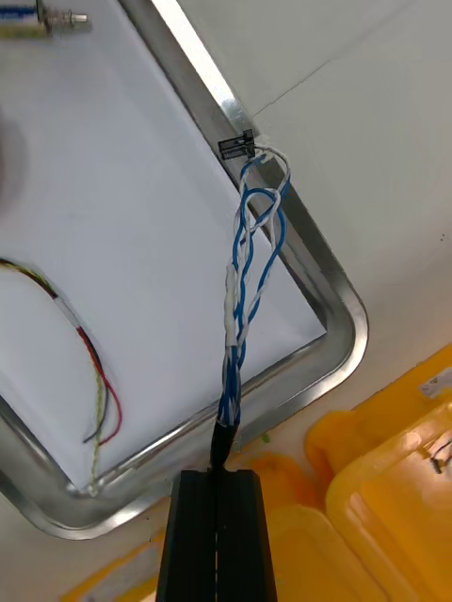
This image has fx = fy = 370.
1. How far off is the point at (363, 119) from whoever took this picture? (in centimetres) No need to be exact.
The depth of the point at (363, 119) is 24 centimetres.
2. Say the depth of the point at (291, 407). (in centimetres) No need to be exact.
The point at (291, 407) has a depth from the camera of 24 centimetres.
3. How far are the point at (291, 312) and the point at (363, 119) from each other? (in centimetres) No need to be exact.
Measured in 3D, the distance from the point at (291, 312) to the point at (363, 119) is 13 centimetres.
